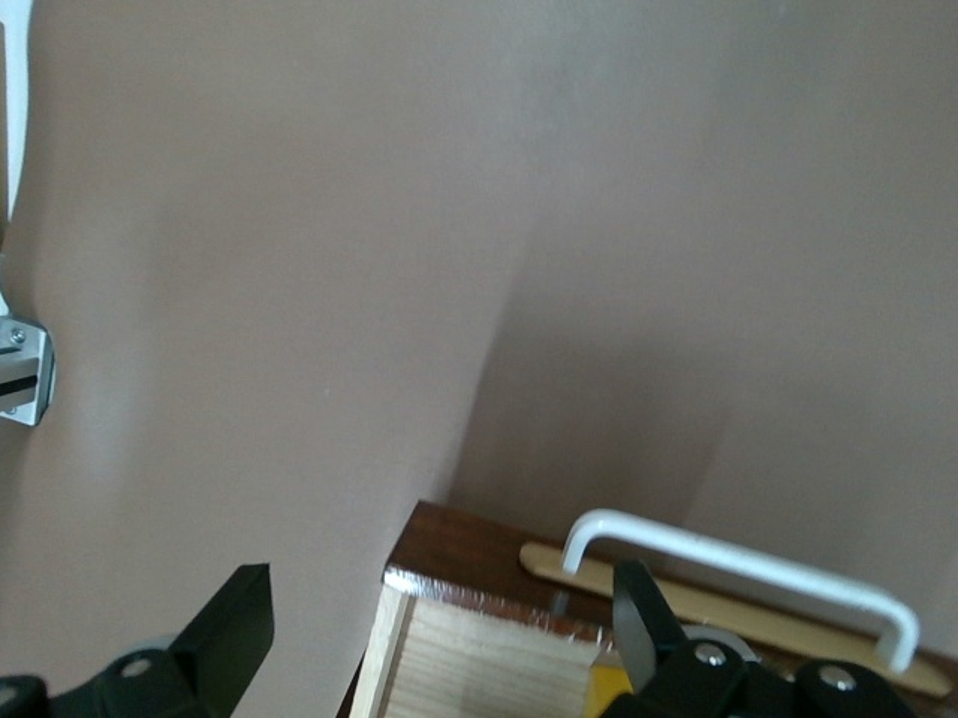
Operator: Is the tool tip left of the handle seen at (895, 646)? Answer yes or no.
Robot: Yes.
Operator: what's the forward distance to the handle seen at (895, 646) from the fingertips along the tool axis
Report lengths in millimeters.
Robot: 93
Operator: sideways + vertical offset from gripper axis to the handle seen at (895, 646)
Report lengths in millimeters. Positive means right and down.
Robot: 205, 85
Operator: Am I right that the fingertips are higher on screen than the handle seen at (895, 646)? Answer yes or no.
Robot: Yes.
